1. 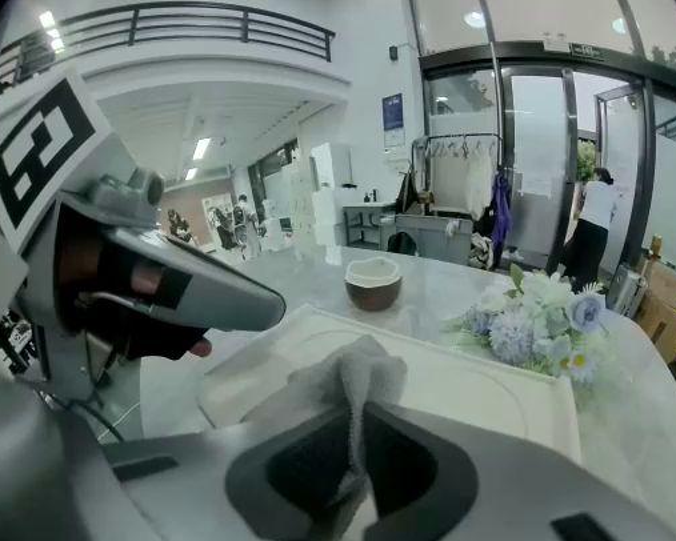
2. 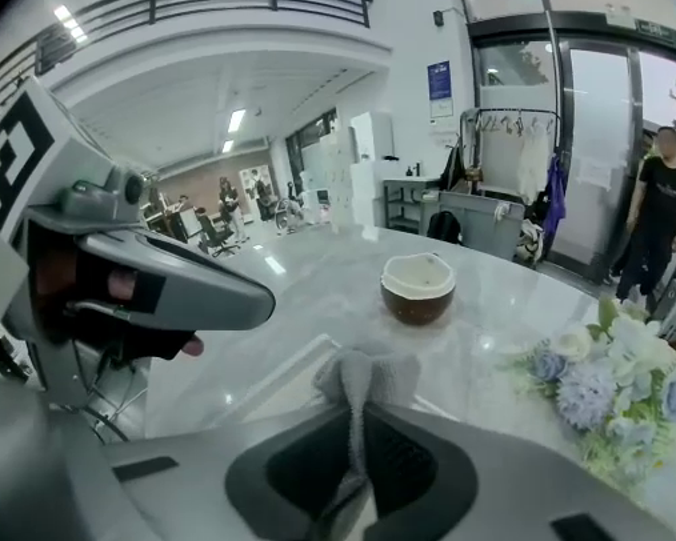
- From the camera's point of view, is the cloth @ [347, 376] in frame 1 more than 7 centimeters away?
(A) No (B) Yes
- (B) Yes
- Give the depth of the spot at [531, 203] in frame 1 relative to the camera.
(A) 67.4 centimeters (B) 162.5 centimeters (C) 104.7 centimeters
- (B) 162.5 centimeters
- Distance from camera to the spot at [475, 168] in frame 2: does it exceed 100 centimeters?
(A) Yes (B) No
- (A) Yes
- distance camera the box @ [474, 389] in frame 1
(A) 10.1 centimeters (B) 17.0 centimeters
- (A) 10.1 centimeters
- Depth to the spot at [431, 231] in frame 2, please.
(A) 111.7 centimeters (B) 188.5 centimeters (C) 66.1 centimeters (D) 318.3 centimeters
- (B) 188.5 centimeters
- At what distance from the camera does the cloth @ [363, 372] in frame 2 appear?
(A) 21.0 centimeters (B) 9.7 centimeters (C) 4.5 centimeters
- (B) 9.7 centimeters
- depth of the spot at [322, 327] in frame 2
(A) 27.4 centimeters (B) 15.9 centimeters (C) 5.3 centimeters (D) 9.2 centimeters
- (A) 27.4 centimeters
